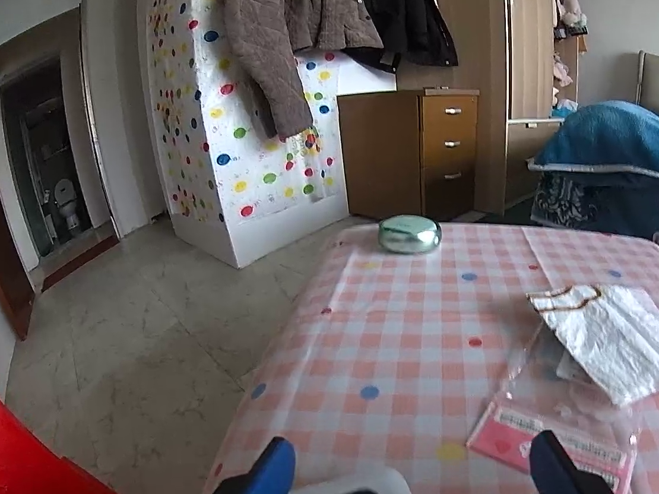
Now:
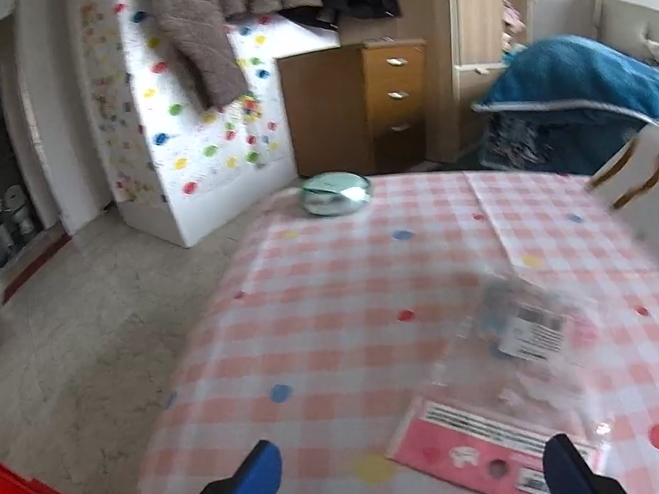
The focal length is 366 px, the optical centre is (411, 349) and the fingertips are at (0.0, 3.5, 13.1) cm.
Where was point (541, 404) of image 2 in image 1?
[588, 417]
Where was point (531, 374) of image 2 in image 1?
[580, 394]
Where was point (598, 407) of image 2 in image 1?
[630, 422]
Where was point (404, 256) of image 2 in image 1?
[470, 293]
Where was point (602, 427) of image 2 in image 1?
[632, 438]
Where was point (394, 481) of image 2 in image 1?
[469, 465]
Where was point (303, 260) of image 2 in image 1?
[382, 288]
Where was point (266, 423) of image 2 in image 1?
[357, 414]
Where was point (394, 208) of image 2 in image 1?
[460, 253]
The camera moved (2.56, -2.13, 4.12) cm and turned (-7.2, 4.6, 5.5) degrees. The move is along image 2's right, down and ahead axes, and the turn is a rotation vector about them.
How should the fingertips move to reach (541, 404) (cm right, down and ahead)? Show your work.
In image 1: (588, 417)
Lens distortion: noticeable, but triangulation still works here
Corrected for the turn = (588, 417) rotated by (7.2, -4.6, -5.5) degrees = (554, 354)
Parallax in y = 354 − 404 = -50 px
Pixels from centre = 354 − 349 = 5 px
Depth = (focal length × move down − pixels from centre × move ahead) / parallax = (366 × (-2.13) − 5 × 4.12) / (-50) = (-779.58 − 20.6) / (-50) = -800.18 / (-50) = 16.0 cm
Right of the camera ≈ 6.0 cm
Down from the camera ≈ 2.5 cm
From the fingertips = (right, down, depth) − fingertips = (6.0, 2.5, 16.0) − (0.0, 3.5, 13.1) = (6.0, -1.0, 2.9) cm
Is that point where the fingertips would close? no
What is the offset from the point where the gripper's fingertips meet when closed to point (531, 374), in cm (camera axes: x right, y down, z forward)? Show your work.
In image 1: (580, 394)
Lens distortion: noticeable, but triangulation still works here
Corrected for the turn = (580, 394) rotated by (7.2, -4.6, -5.5) degrees = (546, 333)
Parallax in y = 333 − 374 = -41 px
Pixels from centre = 333 − 349 = -16 px
Depth = (focal length × move down − pixels from centre × move ahead) / parallax = (366 × (-2.13) − (-16) × 4.12) / (-41) = (-779.58 − (-65.92)) / (-41) = -713.66 / (-41) = 17.4 cm
Right of the camera ≈ 5.9 cm
Down from the camera ≈ 1.2 cm
From the fingertips = (right, down, depth) − fingertips = (5.9, 1.2, 17.4) − (0.0, 3.5, 13.1) = (5.9, -2.3, 4.3) cm
Is that point where the fingertips would close? no
